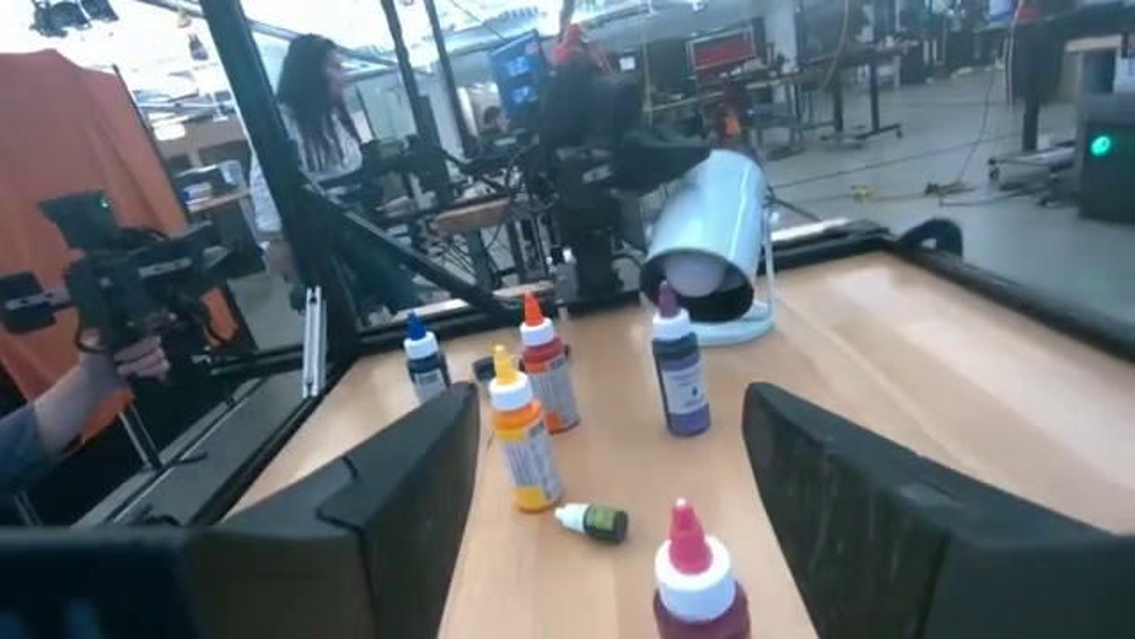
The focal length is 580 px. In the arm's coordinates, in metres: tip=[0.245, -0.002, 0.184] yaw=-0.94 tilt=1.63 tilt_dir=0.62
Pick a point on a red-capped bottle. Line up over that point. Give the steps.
Red-capped bottle: pixel (683, 560)
Going straight down, the gripper lands: below the picture
Error right in the picture ~ 0.010 m
Error up in the picture ~ 0.067 m
Picture right, in the arm's axes = (cos(yaw), sin(yaw)) = (cos(-0.94), sin(-0.94)) = (0.590, -0.808)
Picture up, in the arm's axes = (-sin(yaw), cos(yaw)) = (0.808, 0.590)
Move = error right * picture right + error up * picture up = 0.010 * (0.590, -0.808) + 0.067 * (0.808, 0.590) = (0.060, 0.031) m
Target = tip + move = (0.245, -0.002) + (0.060, 0.031) = (0.305, 0.029) m
Distance to move = sqrt(0.060**2 + 0.031**2) = 0.068 m
Already lined up (within 0.02 m)? 0.068 >= 0.02, so no
